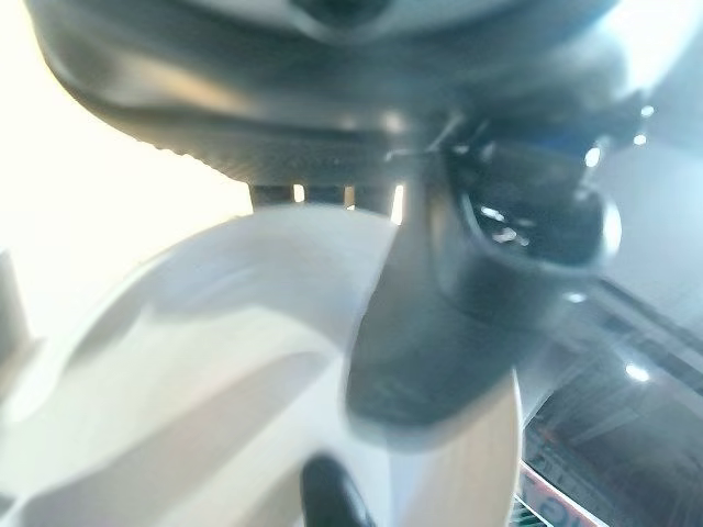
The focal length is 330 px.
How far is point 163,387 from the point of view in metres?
0.07

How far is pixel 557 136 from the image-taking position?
0.245 ft

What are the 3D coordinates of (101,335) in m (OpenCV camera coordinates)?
(-0.047, 0.010, 0.060)

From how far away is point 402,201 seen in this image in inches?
2.87

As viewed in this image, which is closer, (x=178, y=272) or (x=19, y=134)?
(x=178, y=272)

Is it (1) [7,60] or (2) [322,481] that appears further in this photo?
(1) [7,60]

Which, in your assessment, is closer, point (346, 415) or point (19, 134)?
point (346, 415)

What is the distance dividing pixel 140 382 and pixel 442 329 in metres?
0.06

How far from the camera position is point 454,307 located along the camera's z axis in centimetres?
7.4

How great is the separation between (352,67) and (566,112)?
49 millimetres

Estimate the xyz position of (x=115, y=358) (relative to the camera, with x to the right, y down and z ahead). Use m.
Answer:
(-0.047, 0.015, 0.063)

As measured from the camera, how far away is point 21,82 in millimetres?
109

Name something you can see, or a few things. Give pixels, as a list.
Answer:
- plate (220, 363)

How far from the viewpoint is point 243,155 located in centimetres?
6.3

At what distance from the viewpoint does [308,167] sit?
0.07 meters

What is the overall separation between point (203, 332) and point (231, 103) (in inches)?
1.82

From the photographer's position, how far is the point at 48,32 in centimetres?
4.7

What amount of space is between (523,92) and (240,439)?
0.309 ft
